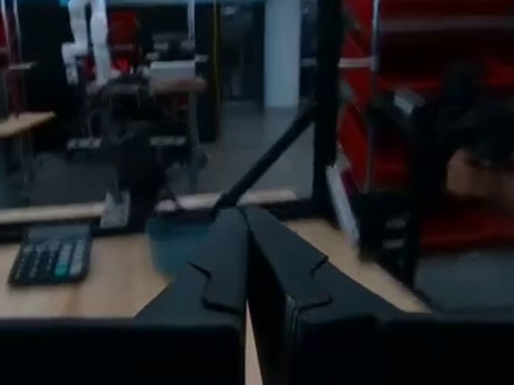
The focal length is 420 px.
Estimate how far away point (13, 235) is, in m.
0.77
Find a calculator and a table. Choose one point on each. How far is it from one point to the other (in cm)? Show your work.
Calculator: at (54, 256), depth ~ 66.9 cm
Table: at (115, 287), depth ~ 61.7 cm
Gap in the image plane ~ 11.3 cm
Depth gap = 66.9 - 61.7 = 5.2 cm
Distance = sqrt(gap in the image plane**2 + depth gap**2) = sqrt(11.3**2 + 5.2**2) = 12.4 cm
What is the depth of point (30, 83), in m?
3.52
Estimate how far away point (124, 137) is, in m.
0.58
